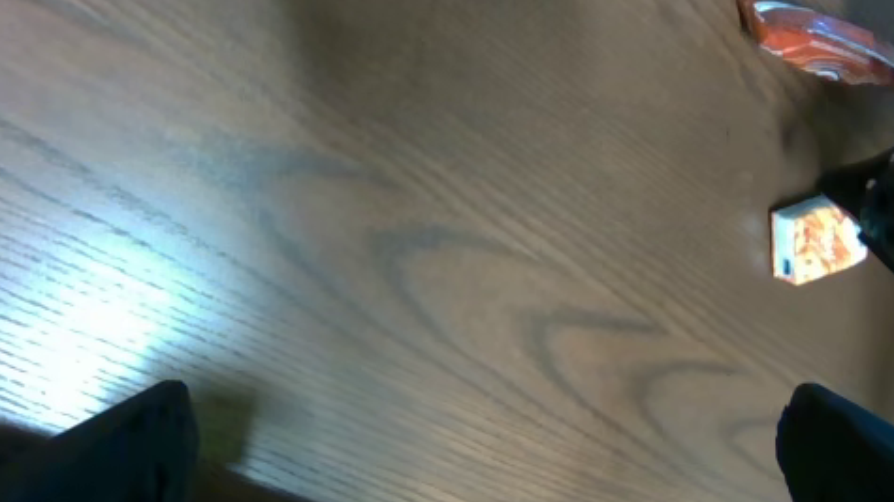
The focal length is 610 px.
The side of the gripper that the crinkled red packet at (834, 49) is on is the right.
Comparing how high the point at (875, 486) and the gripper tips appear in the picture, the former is lower.
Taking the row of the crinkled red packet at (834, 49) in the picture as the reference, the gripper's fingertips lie below it.
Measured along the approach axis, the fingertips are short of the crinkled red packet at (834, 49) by 0.37 m.
